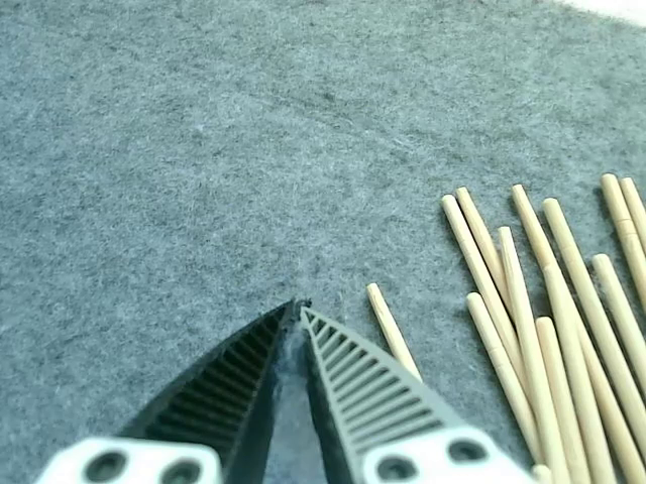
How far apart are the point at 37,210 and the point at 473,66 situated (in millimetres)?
204

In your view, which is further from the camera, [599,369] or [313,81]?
[313,81]

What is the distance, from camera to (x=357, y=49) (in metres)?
0.220

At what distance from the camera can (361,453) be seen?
0.252 feet

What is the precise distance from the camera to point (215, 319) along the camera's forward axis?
172 millimetres

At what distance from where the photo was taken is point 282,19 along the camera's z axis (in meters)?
0.233

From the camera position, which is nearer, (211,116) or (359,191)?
(359,191)

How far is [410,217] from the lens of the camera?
0.181m

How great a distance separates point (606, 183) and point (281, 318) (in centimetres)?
13.8

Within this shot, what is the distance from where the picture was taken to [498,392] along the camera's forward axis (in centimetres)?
15.2

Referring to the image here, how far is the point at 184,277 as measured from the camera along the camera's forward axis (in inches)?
7.07

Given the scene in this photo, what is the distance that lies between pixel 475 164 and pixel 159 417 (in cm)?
15.4

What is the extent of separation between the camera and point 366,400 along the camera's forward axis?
0.092 meters

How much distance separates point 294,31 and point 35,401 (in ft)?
0.645

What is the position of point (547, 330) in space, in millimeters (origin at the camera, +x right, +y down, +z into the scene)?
(74, 29, 150)

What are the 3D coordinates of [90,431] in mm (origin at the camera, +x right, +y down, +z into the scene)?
(-81, 66, 159)

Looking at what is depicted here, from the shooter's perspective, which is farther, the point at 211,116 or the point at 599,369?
the point at 211,116

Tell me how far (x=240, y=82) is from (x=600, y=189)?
6.41 inches

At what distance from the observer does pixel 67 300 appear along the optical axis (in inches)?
7.08

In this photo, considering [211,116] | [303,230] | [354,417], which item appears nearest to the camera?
[354,417]

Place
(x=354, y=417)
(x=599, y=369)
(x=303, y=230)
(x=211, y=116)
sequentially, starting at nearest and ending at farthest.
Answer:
(x=354, y=417) → (x=599, y=369) → (x=303, y=230) → (x=211, y=116)

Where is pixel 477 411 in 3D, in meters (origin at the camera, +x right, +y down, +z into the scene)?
(0.051, 0.056, 0.150)

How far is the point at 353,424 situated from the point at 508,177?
135mm
